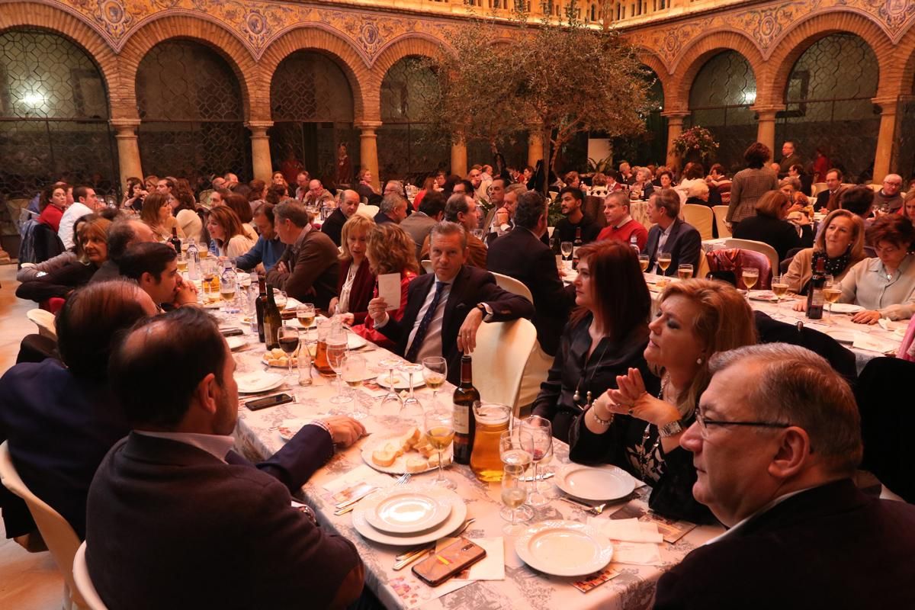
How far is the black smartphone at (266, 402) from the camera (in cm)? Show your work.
Edge pixels: (246, 407), (291, 396)
Physical span across the line of sight: about 18.1 cm
Span in pixels = sqrt((291 - 246)^2 + (407 - 396)^2) = 46 px
Focal length: about 660 px
Depth = focal length * physical span / span in pixels = 660 * 18.1 / 46 = 259.7 cm
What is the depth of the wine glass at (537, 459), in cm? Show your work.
Edge pixels: (533, 415), (540, 506)
Physical span across the line of sight: about 24.8 cm
Span in pixels = sqrt((540 - 533)^2 + (506 - 415)^2) = 91 px
Depth = focal length * physical span / span in pixels = 660 * 24.8 / 91 = 179.9 cm
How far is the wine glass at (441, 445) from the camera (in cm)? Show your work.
Edge pixels: (438, 411), (438, 485)
Physical span across the line of sight: about 21.4 cm
Span in pixels = 485 - 411 = 74 px
Depth = focal length * physical span / span in pixels = 660 * 21.4 / 74 = 190.9 cm
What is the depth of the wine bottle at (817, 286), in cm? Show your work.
Edge pixels: (821, 254), (813, 319)
Physical span across the line of sight: about 36.8 cm
Span in pixels = sqrt((821 - 813)^2 + (319 - 254)^2) = 65 px
Depth = focal length * physical span / span in pixels = 660 * 36.8 / 65 = 373.7 cm
